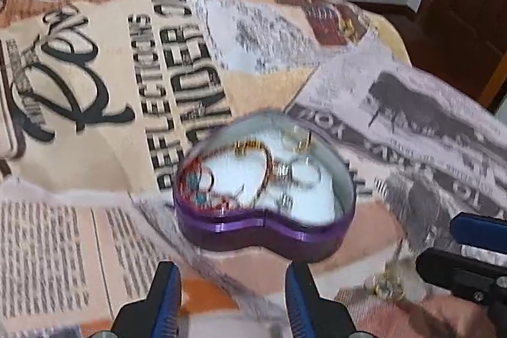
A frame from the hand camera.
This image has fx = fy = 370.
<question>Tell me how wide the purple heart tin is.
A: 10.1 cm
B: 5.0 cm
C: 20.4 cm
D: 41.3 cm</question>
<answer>A</answer>
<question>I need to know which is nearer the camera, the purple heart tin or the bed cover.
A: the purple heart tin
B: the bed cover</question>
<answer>A</answer>
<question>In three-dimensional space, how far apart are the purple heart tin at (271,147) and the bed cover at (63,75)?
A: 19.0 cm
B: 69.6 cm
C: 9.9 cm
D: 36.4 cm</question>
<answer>A</answer>
